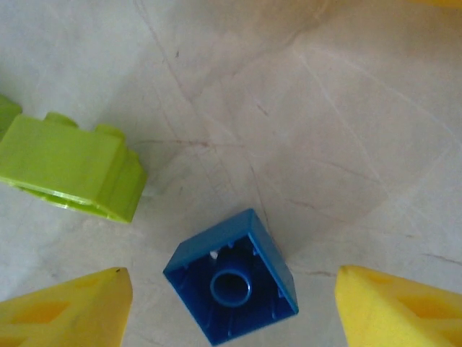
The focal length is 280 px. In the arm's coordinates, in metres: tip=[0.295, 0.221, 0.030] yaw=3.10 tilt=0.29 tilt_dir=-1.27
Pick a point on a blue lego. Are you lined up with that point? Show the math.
Blue lego: pixel (228, 272)
Spot straight below the gripper: (232, 281)
Offset right in the picture: about -0.001 m
Offset up in the picture: about 0.006 m
Picture right, in the arm's axes = (cos(yaw), sin(yaw)) = (cos(3.10), sin(3.10)) = (-0.999, 0.042)
Picture up, in the arm's axes = (-sin(yaw), cos(yaw)) = (-0.042, -0.999)
Move = offset right * picture right + offset up * picture up = -0.001 * (-0.999, 0.042) + 0.006 * (-0.042, -0.999) = (0.001, -0.006) m
Target = tip + move = (0.295, 0.221) + (0.001, -0.006) = (0.296, 0.215) m
Distance to move = sqrt(0.001^2 + (-0.006)^2) = 0.006 m
Lined up (within 0.02 m)? 0.006 < 0.02, so yes
